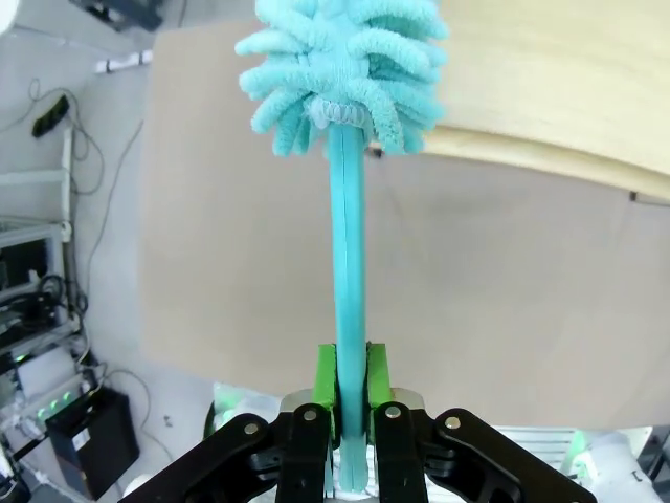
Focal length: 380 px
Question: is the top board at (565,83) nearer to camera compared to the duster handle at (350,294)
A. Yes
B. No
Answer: B

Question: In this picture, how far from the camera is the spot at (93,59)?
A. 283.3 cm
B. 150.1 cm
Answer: B

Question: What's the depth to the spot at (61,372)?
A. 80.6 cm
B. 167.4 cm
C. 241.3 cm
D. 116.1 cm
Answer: B

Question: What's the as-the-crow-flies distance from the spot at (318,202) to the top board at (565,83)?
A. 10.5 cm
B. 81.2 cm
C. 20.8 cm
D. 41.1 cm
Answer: D

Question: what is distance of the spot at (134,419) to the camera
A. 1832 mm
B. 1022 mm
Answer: A

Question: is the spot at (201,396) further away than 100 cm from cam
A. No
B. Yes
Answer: B

